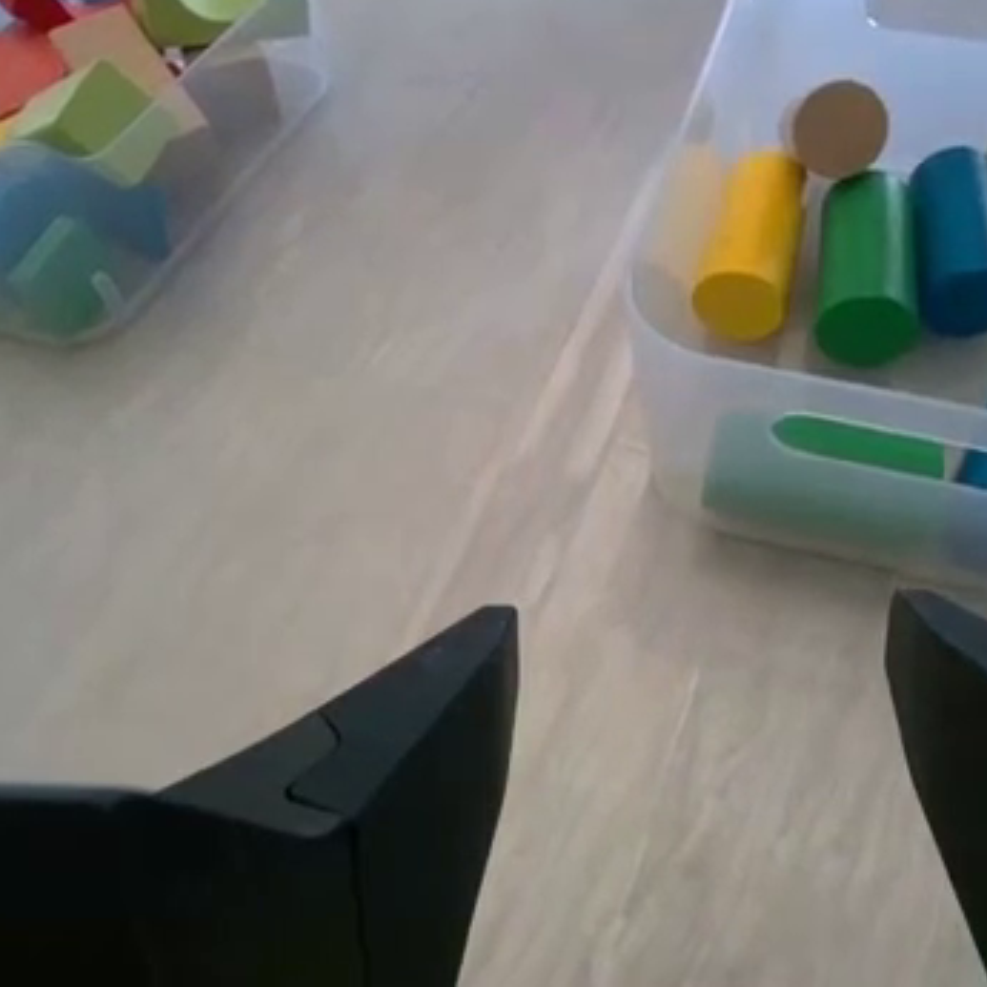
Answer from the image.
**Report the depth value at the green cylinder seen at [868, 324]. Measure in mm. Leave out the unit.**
277

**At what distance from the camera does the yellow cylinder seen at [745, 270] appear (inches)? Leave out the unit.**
11.1

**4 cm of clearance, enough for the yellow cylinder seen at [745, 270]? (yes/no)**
yes

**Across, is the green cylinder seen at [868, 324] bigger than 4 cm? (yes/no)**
no

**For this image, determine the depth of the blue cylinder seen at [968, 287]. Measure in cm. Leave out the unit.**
28.2

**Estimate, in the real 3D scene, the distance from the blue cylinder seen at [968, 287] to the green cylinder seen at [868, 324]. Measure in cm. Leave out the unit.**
3.5

